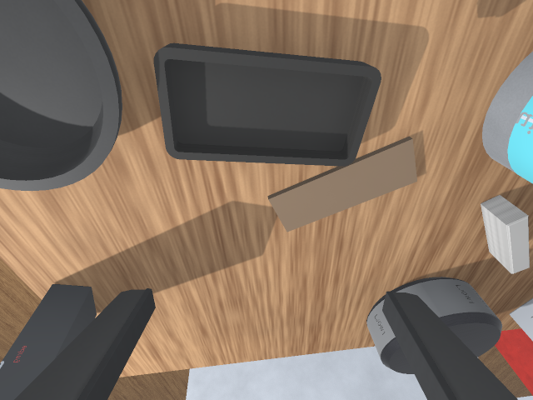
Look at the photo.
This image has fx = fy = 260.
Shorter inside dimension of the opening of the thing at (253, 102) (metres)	0.033
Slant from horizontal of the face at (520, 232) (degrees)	0
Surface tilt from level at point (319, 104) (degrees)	0
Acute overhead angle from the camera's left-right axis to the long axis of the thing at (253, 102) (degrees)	6
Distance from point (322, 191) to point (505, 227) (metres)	0.100
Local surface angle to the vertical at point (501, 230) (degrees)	0
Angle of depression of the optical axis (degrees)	53
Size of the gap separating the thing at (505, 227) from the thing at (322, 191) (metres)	0.050
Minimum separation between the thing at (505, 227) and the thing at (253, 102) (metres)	0.094
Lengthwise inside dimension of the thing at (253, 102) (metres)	0.072
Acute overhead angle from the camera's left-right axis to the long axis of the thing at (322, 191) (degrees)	24
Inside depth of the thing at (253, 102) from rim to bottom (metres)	0.008
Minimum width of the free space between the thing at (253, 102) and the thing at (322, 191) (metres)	0.006
